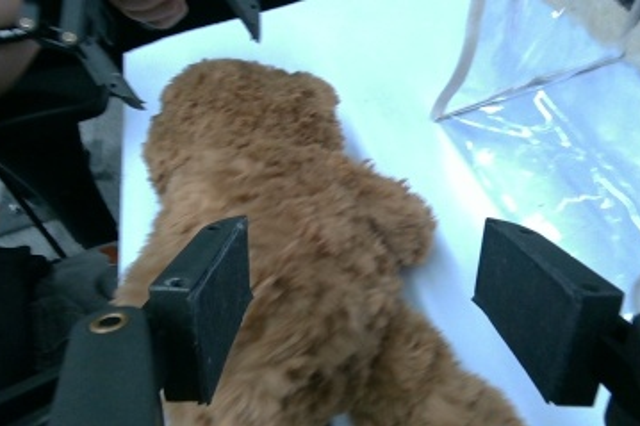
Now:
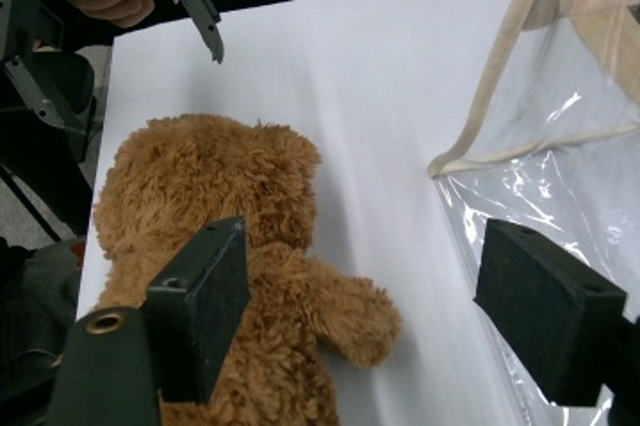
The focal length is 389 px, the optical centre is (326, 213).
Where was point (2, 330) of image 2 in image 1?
[41, 321]
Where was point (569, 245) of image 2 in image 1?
[571, 154]
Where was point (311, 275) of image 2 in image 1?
[353, 167]
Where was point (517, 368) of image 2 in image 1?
hidden
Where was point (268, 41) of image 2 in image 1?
[265, 39]
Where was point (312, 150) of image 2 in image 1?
[334, 91]
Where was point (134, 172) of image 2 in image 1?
[183, 98]
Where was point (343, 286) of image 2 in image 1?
[382, 179]
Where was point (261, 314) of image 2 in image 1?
[319, 187]
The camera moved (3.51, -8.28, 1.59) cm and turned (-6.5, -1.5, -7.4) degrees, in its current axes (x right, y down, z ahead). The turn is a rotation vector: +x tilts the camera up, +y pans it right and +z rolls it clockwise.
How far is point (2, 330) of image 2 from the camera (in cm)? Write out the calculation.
In image 1: (41, 321)
Lens distortion: small
Without the rotation = (41, 321) rotated by (6.5, 1.5, 7.4) degrees = (53, 238)
Disparity in y = 238 - 330 = -92 px
Pixels from centre = 238 - 213 = 25 px
Depth = (focal length × move down - pixels from centre × move ahead) / disparity = (389 × (-8.28) - 25 × 1.59) / (-92) = (-3220.92 - 39.75) / (-92) = -3260.67 / (-92) = 35.4 cm
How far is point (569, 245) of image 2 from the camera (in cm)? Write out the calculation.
In image 1: (571, 154)
Lens distortion: small
Without the rotation = (571, 154) rotated by (6.5, 1.5, 7.4) degrees = (599, 141)
Disparity in y = 141 - 245 = -104 px
Pixels from centre = 141 - 213 = -72 px
Depth = (focal length × move down - pixels from centre × move ahead) / disparity = (389 × (-8.28) - (-72) × 1.59) / (-104) = (-3220.92 - (-114.48)) / (-104) = -3106.44 / (-104) = 29.9 cm
